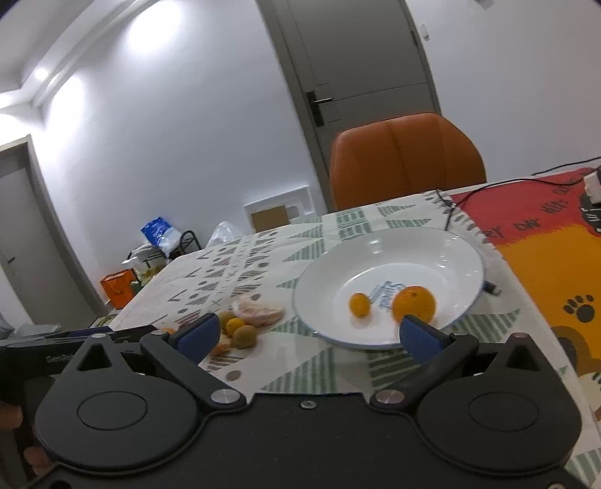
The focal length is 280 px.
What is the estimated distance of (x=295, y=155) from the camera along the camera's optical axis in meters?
1.729

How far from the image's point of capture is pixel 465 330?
226mm

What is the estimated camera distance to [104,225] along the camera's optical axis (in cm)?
207.6

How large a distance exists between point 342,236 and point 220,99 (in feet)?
5.227

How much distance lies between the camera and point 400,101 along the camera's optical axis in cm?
150.7

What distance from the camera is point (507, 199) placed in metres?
0.430

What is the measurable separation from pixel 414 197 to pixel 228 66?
5.241ft

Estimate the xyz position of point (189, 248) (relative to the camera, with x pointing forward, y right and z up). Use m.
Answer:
(2.003, -0.903, -0.003)

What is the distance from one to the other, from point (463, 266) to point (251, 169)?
1.705 m

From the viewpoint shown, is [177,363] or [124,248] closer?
[177,363]

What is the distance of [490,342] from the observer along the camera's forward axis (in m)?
0.203

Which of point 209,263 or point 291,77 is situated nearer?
point 209,263

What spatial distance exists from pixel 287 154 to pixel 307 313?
1601 mm

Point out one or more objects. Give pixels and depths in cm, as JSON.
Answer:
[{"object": "white bowl", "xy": [451, 248], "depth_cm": 30.0}]

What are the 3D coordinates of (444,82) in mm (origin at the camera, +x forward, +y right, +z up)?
(1268, 783, 955)

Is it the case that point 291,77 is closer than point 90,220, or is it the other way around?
point 291,77

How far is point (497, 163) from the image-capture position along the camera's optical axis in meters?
1.051

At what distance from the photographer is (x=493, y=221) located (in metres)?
0.383
